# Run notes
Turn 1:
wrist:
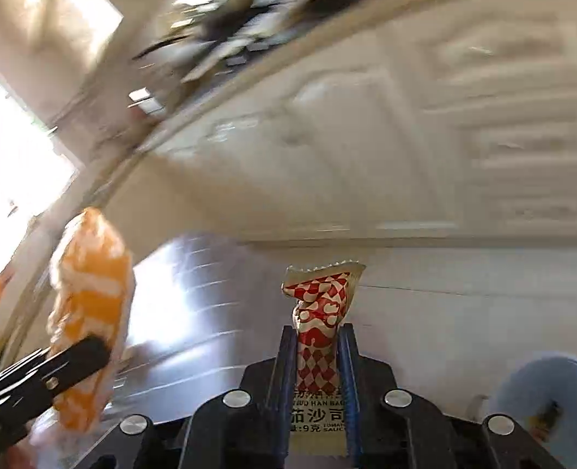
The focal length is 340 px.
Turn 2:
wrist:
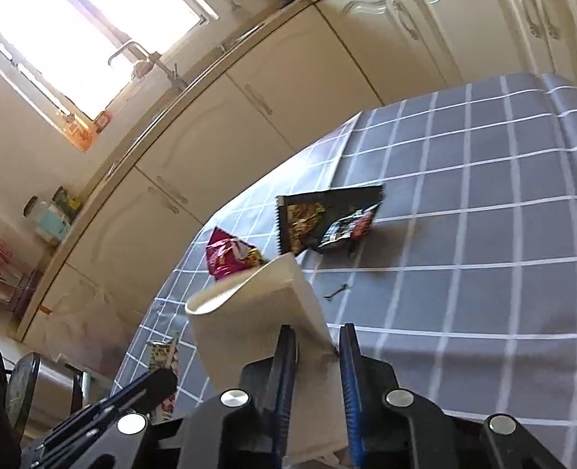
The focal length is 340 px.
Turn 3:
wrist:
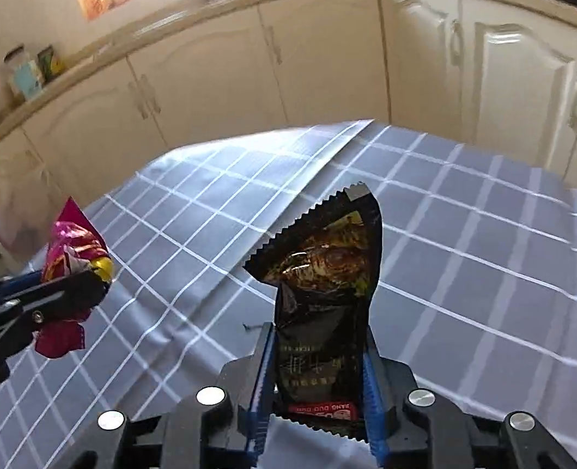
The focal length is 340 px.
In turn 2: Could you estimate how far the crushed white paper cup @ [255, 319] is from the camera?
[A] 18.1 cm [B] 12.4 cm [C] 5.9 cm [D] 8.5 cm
B
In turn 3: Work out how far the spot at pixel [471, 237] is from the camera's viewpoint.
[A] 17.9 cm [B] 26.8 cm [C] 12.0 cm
A
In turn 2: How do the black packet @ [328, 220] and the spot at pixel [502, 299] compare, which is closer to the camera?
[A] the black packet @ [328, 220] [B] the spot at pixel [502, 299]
B
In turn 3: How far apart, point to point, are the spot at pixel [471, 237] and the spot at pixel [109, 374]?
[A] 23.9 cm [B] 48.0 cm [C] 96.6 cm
A
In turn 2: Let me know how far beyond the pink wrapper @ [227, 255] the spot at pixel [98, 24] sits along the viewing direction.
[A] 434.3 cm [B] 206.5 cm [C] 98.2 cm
C
